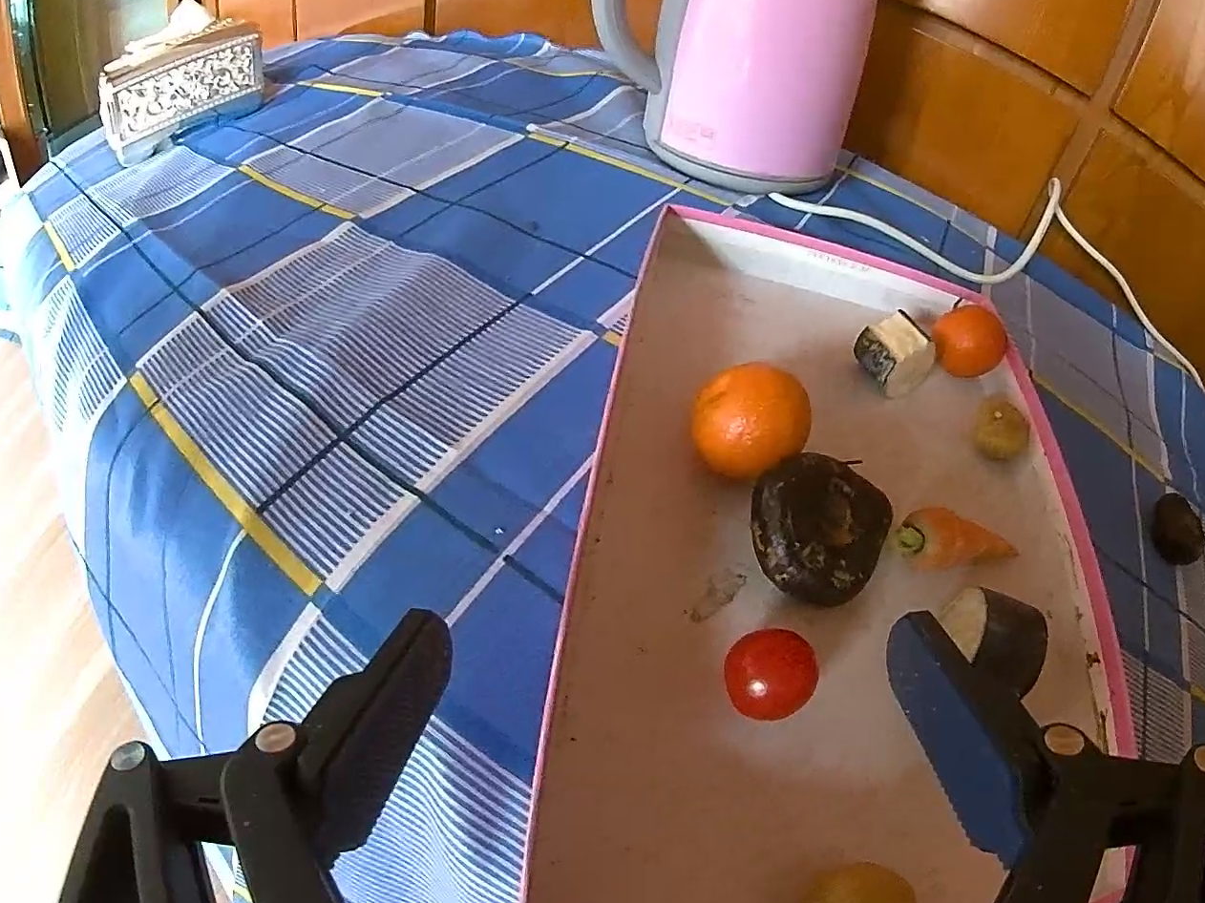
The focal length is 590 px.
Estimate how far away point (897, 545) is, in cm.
19.9
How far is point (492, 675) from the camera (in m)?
0.148
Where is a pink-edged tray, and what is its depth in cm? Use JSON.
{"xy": [685, 824], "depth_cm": 13.1}
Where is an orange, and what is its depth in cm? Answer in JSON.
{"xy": [749, 423], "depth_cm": 18.2}
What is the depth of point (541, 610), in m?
0.163
